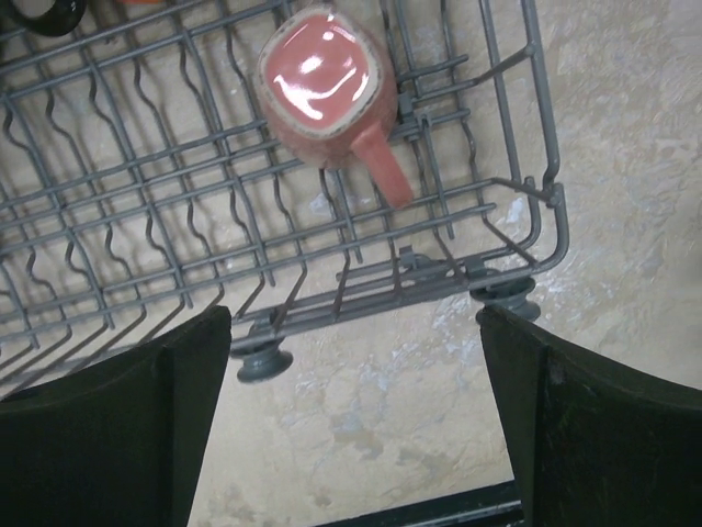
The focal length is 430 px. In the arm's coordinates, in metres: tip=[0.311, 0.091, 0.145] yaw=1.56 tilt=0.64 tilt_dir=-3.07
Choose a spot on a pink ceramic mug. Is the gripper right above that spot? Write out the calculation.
Pink ceramic mug: at (325, 79)
Spot straight below the gripper: (369, 244)
Offset right in the image ≈ -0.012 m
Offset up in the image ≈ 0.081 m
Image right, in the arm's axes = (cos(yaw), sin(yaw)) = (cos(1.56), sin(1.56)) = (0.011, 1.000)
Image up, in the arm's axes = (-sin(yaw), cos(yaw)) = (-1.000, 0.011)
Move = offset right × image right + offset up × image up = -0.012 × (0.011, 1.000) + 0.081 × (-1.000, 0.011) = (-0.081, -0.011) m
New position = tip + move = (0.311, 0.091) + (-0.081, -0.011) = (0.230, 0.080) m
Distance to move = √((-0.081)² + (-0.011)²) = 0.082 m
Lined up (within 0.02 m)? 0.082 ≥ 0.02, so no
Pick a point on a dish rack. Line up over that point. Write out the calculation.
Dish rack: at (71, 313)
Spot straight below the gripper: (369, 244)
Offset right in the image ≈ -0.210 m
Offset up in the image ≈ -0.051 m
Image right, in the arm's axes = (cos(yaw), sin(yaw)) = (cos(1.56), sin(1.56)) = (0.011, 1.000)
Image up, in the arm's axes = (-sin(yaw), cos(yaw)) = (-1.000, 0.011)
Move = offset right × image right + offset up × image up = -0.210 × (0.011, 1.000) + (-0.051) × (-1.000, 0.011) = (0.049, -0.211) m
New position = tip + move = (0.311, 0.091) + (0.049, -0.211) = (0.360, -0.120) m
Distance to move = √(0.049² + (-0.211)²) = 0.217 m
Lined up before moving (within 0.02 m)? 0.217 ≥ 0.02, so no
